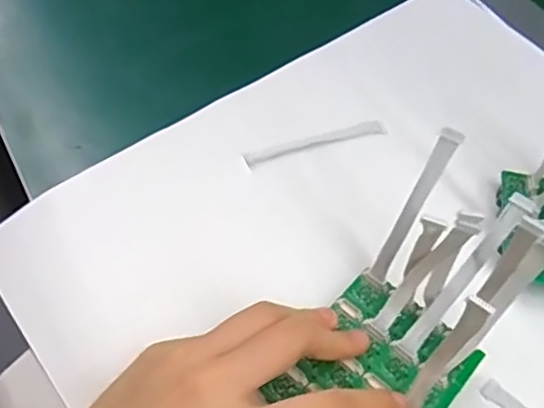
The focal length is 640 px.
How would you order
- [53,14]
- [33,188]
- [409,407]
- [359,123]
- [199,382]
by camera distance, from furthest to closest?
[53,14], [359,123], [33,188], [409,407], [199,382]

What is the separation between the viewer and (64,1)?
18.54 inches

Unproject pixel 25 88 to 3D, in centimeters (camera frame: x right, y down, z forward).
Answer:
(-16.3, -7.6, 41.3)

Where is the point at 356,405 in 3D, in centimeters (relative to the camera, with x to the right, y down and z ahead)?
(3.3, 8.0, 25.5)

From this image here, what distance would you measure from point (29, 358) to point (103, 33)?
235 mm

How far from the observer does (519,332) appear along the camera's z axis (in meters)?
0.33

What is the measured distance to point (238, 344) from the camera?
0.26m

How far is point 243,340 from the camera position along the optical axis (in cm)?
26.4

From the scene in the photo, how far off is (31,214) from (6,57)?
0.14 metres

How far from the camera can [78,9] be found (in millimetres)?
466

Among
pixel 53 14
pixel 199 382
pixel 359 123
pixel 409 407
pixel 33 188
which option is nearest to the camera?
pixel 199 382

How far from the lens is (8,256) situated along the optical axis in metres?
0.35

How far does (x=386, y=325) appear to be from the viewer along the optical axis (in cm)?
30.3

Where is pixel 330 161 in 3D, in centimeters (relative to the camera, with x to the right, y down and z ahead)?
(3.5, -2.6, 39.0)

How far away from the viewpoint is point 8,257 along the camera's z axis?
0.35 meters

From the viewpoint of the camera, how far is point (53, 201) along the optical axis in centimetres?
36.3

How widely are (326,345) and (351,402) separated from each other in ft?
0.09

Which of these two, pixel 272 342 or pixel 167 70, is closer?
pixel 272 342

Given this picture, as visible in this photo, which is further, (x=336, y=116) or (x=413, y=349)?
(x=336, y=116)

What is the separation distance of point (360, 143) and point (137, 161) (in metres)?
0.14

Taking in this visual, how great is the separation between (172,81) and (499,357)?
0.26 metres

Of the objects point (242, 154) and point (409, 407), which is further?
point (242, 154)

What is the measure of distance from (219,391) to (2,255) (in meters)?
0.17
